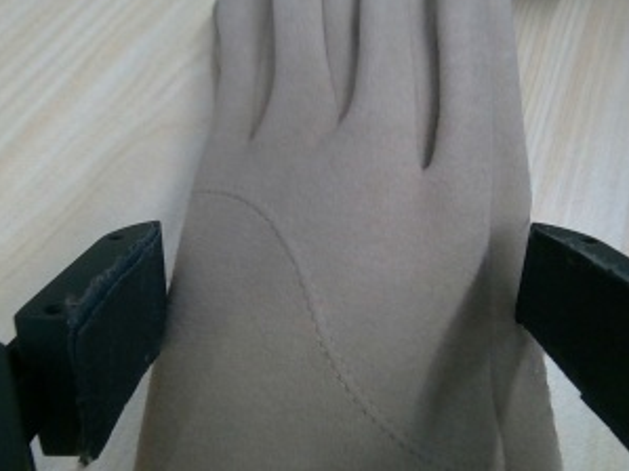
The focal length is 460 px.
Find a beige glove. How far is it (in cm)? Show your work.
Location: (400, 169)
Edge pixels: (188, 218), (526, 218)
Apparent span = 526 − 188 = 338 px
Actual span ≈ 9.2 cm
Distance from the camera = focal length × actual span / apparent span = 460 × 9.2 / 338 = 12.5 cm
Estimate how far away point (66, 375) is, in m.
0.06
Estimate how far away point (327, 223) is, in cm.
11.4
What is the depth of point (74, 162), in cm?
14.1
